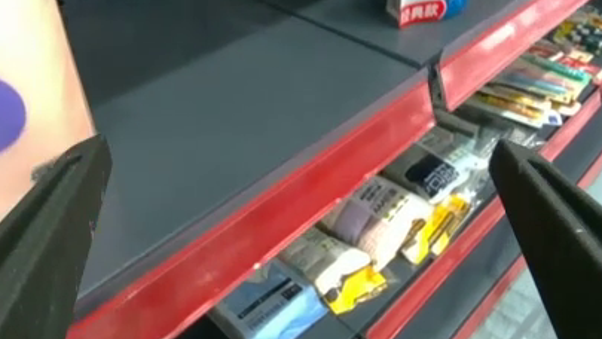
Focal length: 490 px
Can you tell if the spot at pixel (128, 213) is more than 13 cm away from the camera?
yep

Can you tell if the spot at pixel (360, 318) is more than 100 cm away from the camera?
nope

Can you tell if the spot at pixel (262, 321) is more than 50 cm away from the camera?
yep

Can you tell if the spot at pixel (479, 220) is more than 200 cm away from the camera?
nope

Can you tell if the spot at pixel (33, 72) is more than 9 cm away from the camera?
yep

Can you tell if the spot at pixel (201, 149) is more than 80 cm away from the camera?
nope

